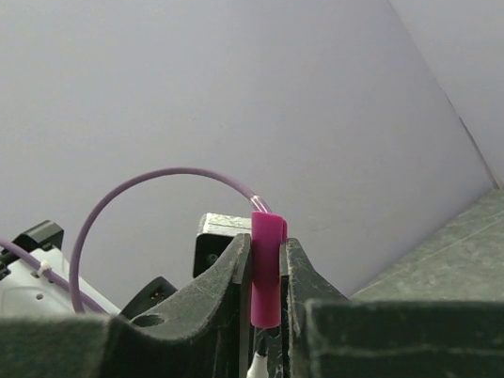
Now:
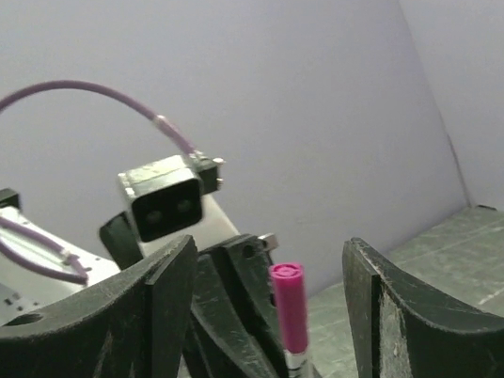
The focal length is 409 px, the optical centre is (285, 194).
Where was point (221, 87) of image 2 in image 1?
[215, 106]
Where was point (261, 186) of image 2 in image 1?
[270, 198]
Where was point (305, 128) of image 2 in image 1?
[305, 133]
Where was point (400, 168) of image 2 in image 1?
[413, 159]
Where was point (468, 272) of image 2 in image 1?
[498, 256]
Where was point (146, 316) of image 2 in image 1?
on the gripper
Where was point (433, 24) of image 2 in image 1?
[420, 5]
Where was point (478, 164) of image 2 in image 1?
[495, 141]
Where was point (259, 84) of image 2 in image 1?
[252, 96]
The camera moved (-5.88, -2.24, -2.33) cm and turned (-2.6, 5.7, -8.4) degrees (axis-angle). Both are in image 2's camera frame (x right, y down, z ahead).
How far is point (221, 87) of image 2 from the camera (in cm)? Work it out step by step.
Match in image 1: (215, 106)
Lens distortion: small
Corrected for the turn = (215, 106) rotated by (2.6, -5.7, 8.4) degrees = (187, 72)
Disparity in x = 187 - 221 = -34 px
Pixels from centre = 187 - 285 = -98 px
Depth = (focal length · move right - pixels from centre · move ahead) / disparity = (409 · (-5.88) - (-98) · (-2.33)) / (-34) = (-2404.92 - 228.34) / (-34) = -2633.26 / (-34) = 77.4 cm
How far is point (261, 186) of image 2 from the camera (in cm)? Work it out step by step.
Match in image 1: (270, 198)
Lens distortion: small
Corrected for the turn = (270, 198) rotated by (2.6, -5.7, 8.4) degrees = (230, 174)
Disparity in x = 230 - 261 = -31 px
Pixels from centre = 230 - 285 = -55 px
Depth = (focal length · move right - pixels from centre · move ahead) / disparity = (409 · (-5.88) - (-55) · (-2.33)) / (-31) = (-2404.92 - 128.15) / (-31) = -2533.07 / (-31) = 81.7 cm
